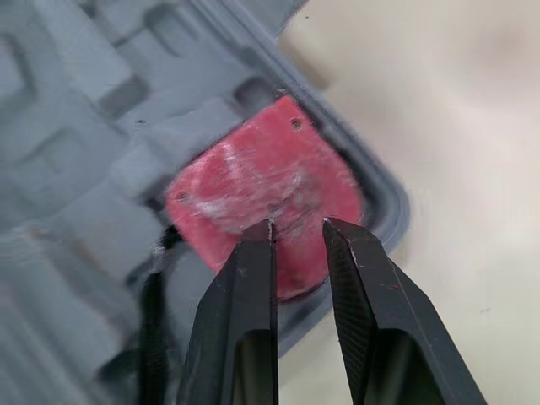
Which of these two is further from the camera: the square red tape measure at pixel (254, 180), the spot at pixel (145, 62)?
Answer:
The spot at pixel (145, 62) is the more distant one.
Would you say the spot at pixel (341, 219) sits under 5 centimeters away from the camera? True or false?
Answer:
False.
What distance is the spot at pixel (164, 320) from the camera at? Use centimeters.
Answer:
The spot at pixel (164, 320) sits about 11.2 centimeters away.
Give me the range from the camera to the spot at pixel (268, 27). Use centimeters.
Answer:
The depth is 11.6 centimeters.
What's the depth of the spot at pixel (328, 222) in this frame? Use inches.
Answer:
3.8 inches, roughly.
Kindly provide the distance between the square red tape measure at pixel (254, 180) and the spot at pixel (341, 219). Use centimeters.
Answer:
Just about 3.0 centimeters.
